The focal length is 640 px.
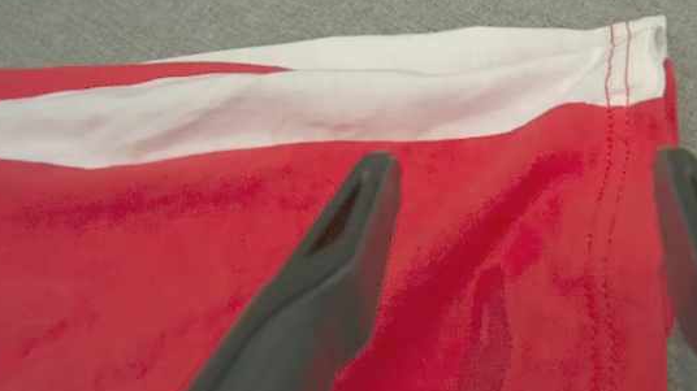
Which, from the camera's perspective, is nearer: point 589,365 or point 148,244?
point 589,365

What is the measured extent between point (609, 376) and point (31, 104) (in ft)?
0.753

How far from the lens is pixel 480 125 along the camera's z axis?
0.689 ft

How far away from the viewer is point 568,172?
183 millimetres

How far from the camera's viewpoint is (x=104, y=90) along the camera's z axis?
0.263 meters

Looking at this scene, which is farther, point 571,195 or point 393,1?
point 393,1

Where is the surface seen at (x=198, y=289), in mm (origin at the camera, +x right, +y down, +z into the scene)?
(-43, 27, 211)

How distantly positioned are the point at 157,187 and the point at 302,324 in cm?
16.0

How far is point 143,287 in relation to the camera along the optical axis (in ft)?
0.711

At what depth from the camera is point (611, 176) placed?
0.178 meters

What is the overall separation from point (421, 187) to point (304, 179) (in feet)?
0.128

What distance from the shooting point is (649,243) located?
0.165m

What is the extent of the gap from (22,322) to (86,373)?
2.9cm

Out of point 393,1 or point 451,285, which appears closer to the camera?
point 451,285

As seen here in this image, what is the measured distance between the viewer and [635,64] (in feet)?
0.646

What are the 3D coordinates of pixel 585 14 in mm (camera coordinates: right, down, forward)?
(87, -67, 223)

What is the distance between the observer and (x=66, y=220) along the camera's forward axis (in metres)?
0.234

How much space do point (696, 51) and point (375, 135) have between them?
0.118 metres

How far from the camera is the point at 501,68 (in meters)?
0.212

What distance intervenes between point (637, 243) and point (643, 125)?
40mm

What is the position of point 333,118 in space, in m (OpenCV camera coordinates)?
(-0.005, -0.027, 0.227)
